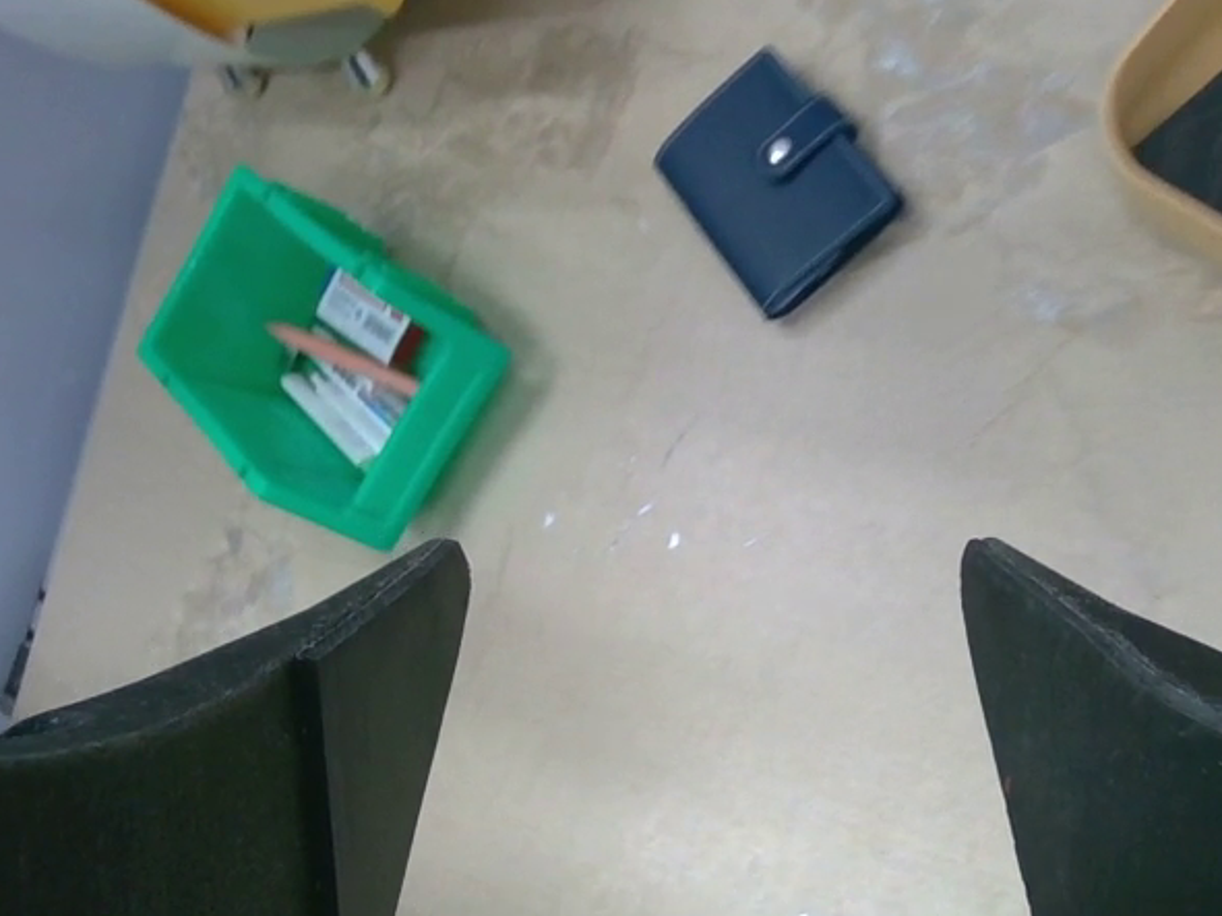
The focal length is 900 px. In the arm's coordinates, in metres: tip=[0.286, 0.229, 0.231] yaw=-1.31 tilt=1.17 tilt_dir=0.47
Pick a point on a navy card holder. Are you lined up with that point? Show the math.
Navy card holder: at (786, 193)
Where the gripper would land if it went straight down: (980, 621)
Error right in the image ≈ -0.064 m
Error up in the image ≈ 0.182 m
Image right, in the arm's axes = (cos(yaw), sin(yaw)) = (cos(-1.31), sin(-1.31)) = (0.258, -0.966)
Image up, in the arm's axes = (-sin(yaw), cos(yaw)) = (0.966, 0.258)
Move = error right × image right + error up × image up = -0.064 × (0.258, -0.966) + 0.182 × (0.966, 0.258) = (0.159, 0.109) m
Goal = tip + move = (0.286, 0.229) + (0.159, 0.109) = (0.445, 0.338) m
Distance to move = √(0.159² + 0.109²) = 0.193 m
Lined up (within 0.02 m)? 0.193 ≥ 0.02, so no
